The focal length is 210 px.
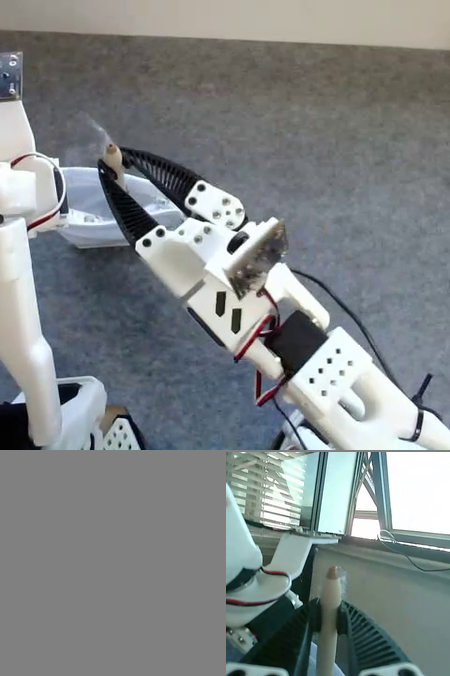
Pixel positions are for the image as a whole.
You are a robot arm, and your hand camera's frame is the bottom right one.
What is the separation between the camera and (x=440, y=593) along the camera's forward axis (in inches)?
17.87

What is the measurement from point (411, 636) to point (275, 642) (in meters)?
0.483

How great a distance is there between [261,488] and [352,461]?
413mm

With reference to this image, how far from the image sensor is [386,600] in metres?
0.558

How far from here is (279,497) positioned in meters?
0.743

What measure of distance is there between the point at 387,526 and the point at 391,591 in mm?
501

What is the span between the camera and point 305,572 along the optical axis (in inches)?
30.94

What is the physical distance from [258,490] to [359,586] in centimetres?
44.7

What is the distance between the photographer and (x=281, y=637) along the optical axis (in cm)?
9.2

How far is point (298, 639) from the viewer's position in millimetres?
92

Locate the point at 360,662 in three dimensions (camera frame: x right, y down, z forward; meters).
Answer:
(0.008, 0.038, 0.081)

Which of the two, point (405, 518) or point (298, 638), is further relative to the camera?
point (405, 518)

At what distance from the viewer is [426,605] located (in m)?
0.477

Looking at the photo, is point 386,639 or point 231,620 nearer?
point 386,639

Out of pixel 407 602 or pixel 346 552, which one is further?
pixel 346 552

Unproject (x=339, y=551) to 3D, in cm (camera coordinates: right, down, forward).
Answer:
(0.7, -4.1, 66.9)

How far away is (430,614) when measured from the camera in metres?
0.472

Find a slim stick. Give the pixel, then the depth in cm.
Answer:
[326,613], 11.8 cm
